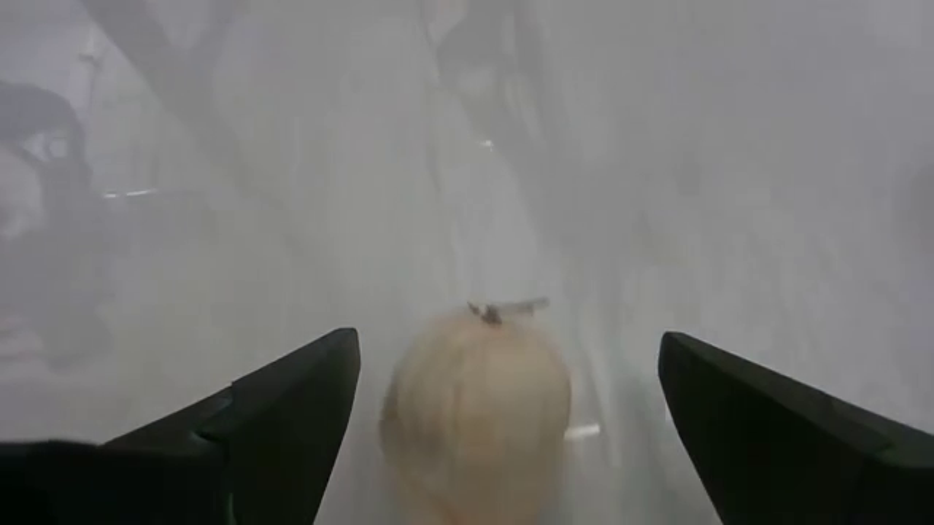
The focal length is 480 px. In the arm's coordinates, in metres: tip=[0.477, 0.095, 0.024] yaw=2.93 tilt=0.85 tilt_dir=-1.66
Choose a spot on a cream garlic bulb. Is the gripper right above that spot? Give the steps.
Cream garlic bulb: at (473, 409)
Going straight down, the gripper lands at: (515, 345)
Gap right in the image: about -0.008 m
Gap up in the image: about -0.017 m
Image right, in the arm's axes = (cos(yaw), sin(yaw)) = (cos(2.93), sin(2.93)) = (-0.978, 0.210)
Image up, in the arm's axes = (-sin(yaw), cos(yaw)) = (-0.210, -0.978)
Move = gap right * image right + gap up * image up = -0.008 * (-0.978, 0.210) + (-0.017) * (-0.210, -0.978) = (0.011, 0.015) m
New position = tip + move = (0.477, 0.095) + (0.011, 0.015) = (0.488, 0.110) m
Distance to move = sqrt(0.011^2 + 0.015^2) = 0.019 m
Lined up (within 0.02 m)? 0.019 < 0.02, so yes
